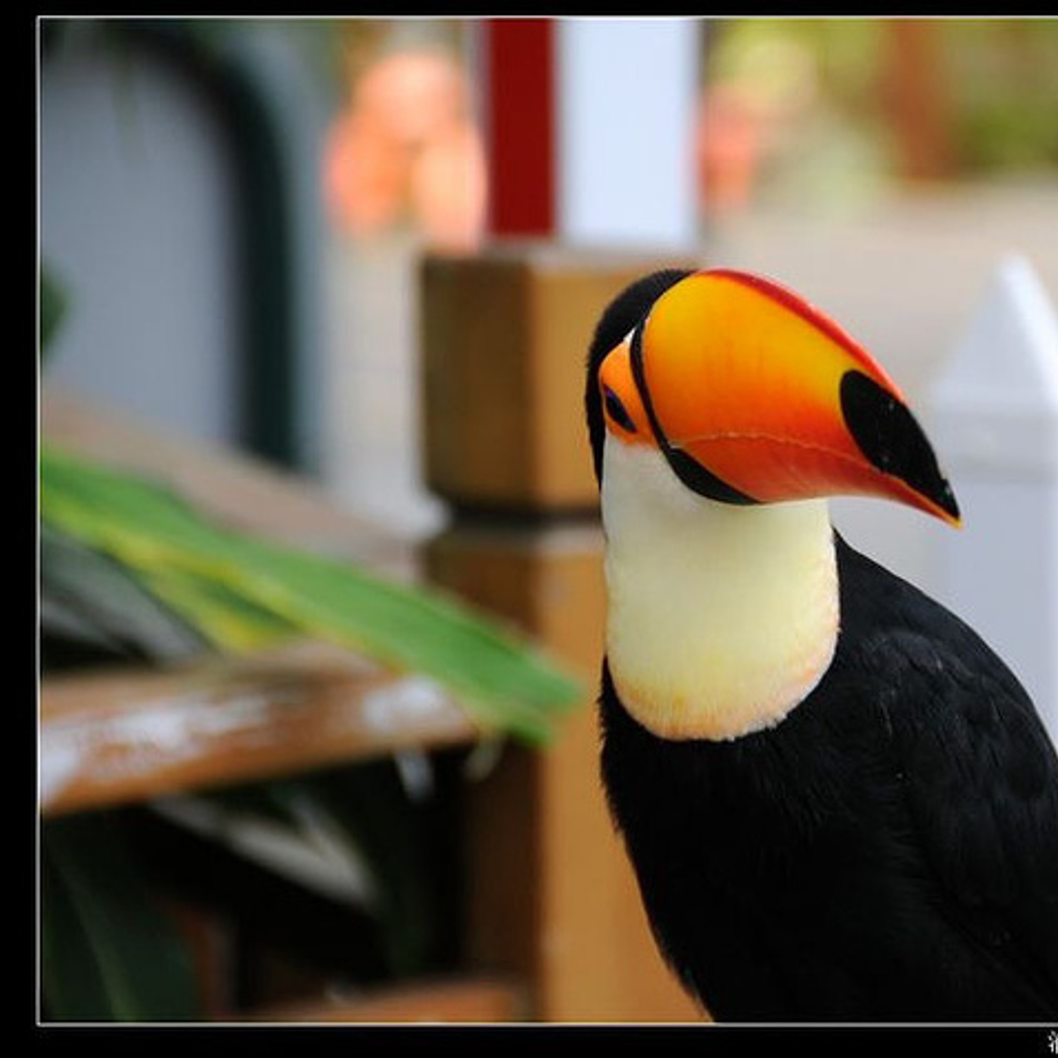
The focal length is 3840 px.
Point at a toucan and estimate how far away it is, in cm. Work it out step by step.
Location: (819, 695)
Edge pixels: (639, 282), (959, 1021)
Size in pixels = sqrt((959 - 639)**2 + (1021 - 282)**2) = 805 px
Actual size ~ 32.0 cm
Depth = focal length * actual size / size in pixels = 3840 * 32.0 / 805 = 152.6 cm
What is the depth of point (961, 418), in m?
1.66
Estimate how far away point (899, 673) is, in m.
1.54
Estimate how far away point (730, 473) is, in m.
1.46
